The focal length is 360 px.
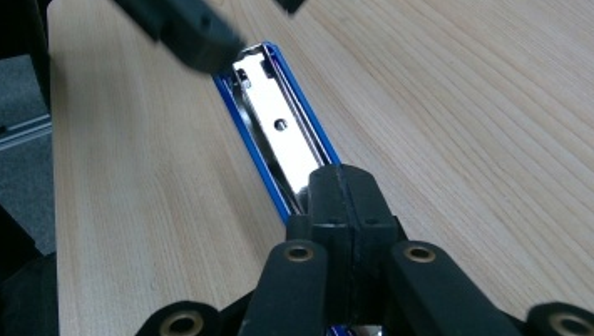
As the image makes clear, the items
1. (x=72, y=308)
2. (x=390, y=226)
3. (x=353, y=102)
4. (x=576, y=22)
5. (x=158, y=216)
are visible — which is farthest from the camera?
(x=576, y=22)

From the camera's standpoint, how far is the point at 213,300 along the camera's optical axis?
5.74 inches

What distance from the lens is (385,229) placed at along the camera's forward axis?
7.8 centimetres

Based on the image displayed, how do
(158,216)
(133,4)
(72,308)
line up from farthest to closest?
(158,216), (72,308), (133,4)

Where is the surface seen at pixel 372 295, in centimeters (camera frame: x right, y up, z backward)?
(1.7, -2.8, -8.0)

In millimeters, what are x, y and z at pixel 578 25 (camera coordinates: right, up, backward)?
(176, 89, -222)

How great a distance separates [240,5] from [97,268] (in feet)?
0.682

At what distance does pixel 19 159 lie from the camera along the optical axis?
1102mm

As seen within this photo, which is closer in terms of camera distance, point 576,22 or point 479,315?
point 479,315

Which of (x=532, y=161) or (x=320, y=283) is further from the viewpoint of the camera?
(x=532, y=161)

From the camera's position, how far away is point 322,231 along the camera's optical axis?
7.9cm

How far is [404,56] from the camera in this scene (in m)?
0.223

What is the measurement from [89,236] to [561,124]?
23.6 centimetres

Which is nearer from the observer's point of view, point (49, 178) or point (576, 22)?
point (576, 22)

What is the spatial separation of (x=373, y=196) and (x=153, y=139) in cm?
15.1

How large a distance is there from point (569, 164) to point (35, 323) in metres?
0.314

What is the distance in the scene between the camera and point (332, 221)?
8.1 cm

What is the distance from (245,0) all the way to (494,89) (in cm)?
18.9

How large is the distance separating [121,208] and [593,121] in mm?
238

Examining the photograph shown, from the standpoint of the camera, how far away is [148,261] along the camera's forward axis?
0.159m

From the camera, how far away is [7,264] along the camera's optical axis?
0.345 m

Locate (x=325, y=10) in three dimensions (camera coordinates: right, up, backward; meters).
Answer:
(0.021, 0.113, -0.260)

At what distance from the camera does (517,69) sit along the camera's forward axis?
205mm
